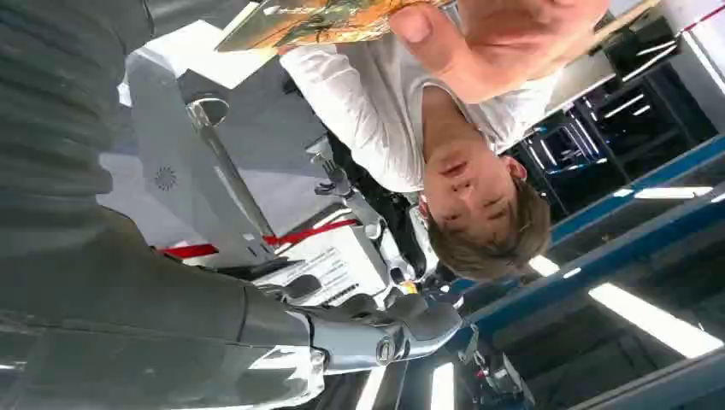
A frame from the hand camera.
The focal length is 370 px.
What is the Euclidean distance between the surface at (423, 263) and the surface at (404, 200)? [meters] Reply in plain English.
Straight line: 0.40 m.

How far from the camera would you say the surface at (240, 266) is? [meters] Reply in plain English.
1.33 m, roughly.

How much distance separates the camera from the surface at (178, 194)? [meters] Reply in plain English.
Estimated at 1.37 m.

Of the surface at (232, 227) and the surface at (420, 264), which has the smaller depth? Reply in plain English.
The nearer one is the surface at (232, 227).

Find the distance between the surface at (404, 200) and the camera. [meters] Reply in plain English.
Around 2.19 m.

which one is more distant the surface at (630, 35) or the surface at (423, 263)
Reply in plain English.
It would be the surface at (630, 35).

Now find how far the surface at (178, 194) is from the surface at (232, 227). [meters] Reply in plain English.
Somewhere around 0.24 m.

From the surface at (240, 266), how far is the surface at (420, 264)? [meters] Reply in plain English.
It's about 1.01 m.

